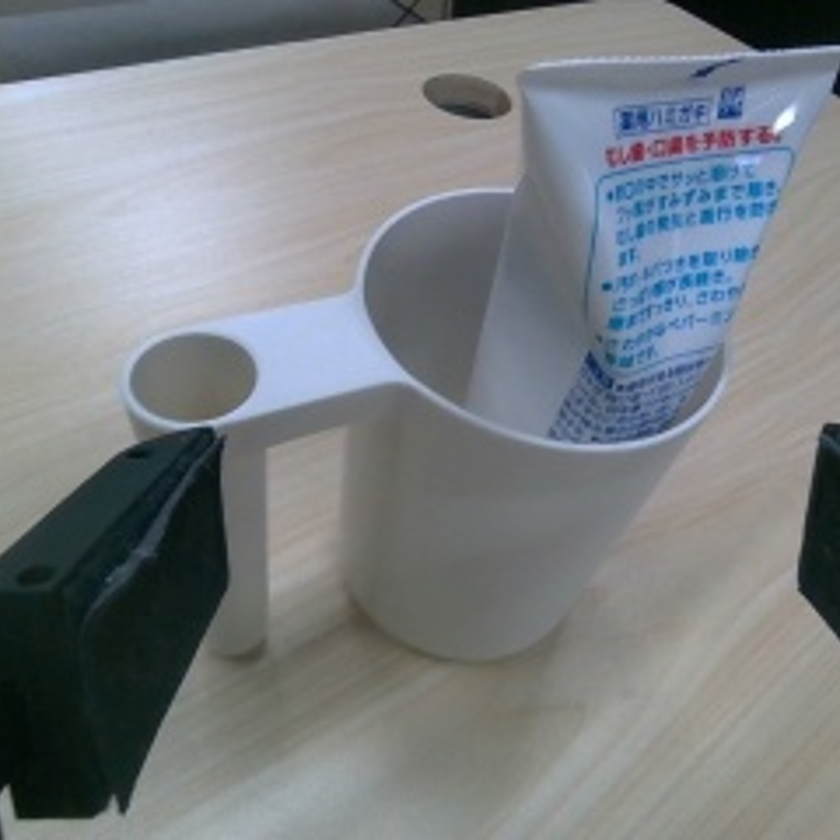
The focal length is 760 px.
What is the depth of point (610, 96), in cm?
11.1
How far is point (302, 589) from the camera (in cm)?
20.9
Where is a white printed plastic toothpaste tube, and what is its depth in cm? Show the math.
Location: (666, 138)
Endpoints: (630, 440), (692, 56)
Size in pixels = √((692 − 630)² + (440 − 56)²) = 389 px
Real size ≈ 6.3 cm
Distance = focal length × real size ÷ size in pixels = 760 × 6.3 ÷ 389 = 12.3 cm
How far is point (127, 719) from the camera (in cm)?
7.1
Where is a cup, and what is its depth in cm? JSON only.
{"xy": [484, 509], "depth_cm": 14.4}
